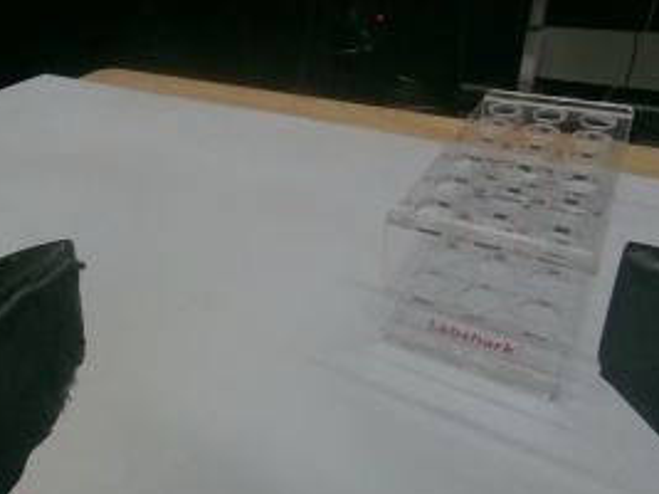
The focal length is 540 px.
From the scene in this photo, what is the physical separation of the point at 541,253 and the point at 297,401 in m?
0.118

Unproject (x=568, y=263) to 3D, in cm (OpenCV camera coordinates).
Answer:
(8.4, 0.6, 19.7)

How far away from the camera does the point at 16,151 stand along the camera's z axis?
1.512 ft

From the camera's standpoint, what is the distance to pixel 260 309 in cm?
28.6

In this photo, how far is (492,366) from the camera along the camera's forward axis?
0.244 metres

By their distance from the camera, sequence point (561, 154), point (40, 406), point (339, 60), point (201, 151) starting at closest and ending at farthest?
point (40, 406) < point (561, 154) < point (201, 151) < point (339, 60)

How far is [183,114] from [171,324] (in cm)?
29.8

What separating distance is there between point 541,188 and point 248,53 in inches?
59.86

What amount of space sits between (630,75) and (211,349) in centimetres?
164.7

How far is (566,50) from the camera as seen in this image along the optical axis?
158.5cm

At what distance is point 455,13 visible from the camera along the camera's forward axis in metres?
1.603

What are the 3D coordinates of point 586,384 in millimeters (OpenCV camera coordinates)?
(110, 59, 243)

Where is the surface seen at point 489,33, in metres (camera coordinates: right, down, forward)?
(0.513, -0.689, 1.751)

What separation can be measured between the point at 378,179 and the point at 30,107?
1.338 feet

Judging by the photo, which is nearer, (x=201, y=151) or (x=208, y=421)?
(x=208, y=421)

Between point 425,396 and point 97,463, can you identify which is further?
point 425,396

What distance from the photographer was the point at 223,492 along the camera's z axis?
0.203 meters

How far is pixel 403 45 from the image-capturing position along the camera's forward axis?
6.853 ft

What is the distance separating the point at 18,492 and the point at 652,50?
1728 millimetres

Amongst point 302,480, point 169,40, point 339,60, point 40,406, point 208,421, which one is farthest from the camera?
point 339,60

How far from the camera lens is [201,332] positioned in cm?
27.3

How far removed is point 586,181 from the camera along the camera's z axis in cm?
24.7

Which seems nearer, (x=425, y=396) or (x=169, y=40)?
(x=425, y=396)
